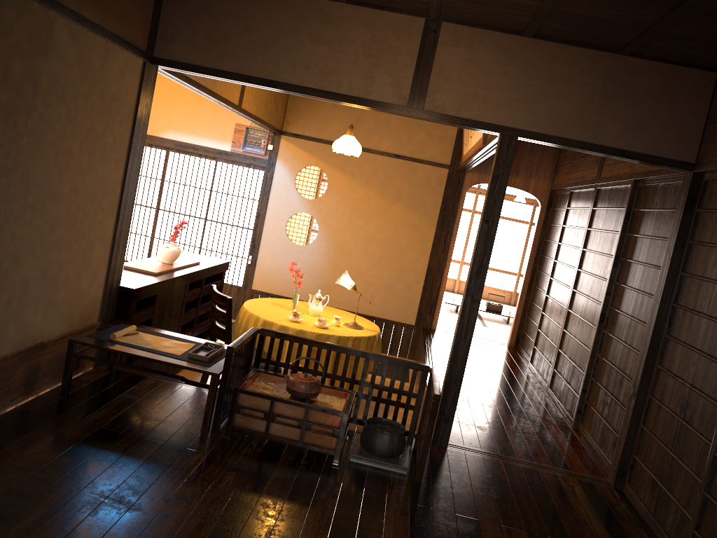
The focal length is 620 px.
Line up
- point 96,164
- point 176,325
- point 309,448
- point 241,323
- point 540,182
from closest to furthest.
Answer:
point 309,448, point 96,164, point 176,325, point 241,323, point 540,182

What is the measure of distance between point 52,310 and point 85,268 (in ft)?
1.14

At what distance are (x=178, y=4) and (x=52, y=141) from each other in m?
1.35

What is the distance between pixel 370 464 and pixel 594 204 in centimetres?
345

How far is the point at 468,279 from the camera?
387cm

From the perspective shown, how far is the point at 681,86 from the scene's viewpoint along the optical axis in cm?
369

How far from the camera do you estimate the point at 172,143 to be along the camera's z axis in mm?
7944

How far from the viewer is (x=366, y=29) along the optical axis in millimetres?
3828

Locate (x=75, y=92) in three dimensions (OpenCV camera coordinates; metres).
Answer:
(-1.47, -0.82, 3.22)

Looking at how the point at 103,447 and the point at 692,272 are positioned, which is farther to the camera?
the point at 692,272

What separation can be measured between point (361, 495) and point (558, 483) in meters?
1.39

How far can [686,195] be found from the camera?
3728 millimetres

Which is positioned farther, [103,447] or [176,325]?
[176,325]

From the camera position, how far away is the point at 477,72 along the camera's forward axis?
149 inches

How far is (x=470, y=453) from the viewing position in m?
3.95

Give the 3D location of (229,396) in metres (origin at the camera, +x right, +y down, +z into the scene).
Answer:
(-0.75, 0.85, 3.60)

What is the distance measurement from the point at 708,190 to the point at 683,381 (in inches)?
44.3

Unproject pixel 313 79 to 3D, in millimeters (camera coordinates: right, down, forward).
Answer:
(-282, -1072, 3880)

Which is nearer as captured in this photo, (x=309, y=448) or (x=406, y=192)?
(x=309, y=448)

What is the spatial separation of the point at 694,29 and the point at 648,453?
2366mm

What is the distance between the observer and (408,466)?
3.46 m

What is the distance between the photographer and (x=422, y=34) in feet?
12.5

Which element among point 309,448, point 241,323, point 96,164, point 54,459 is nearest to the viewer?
point 54,459
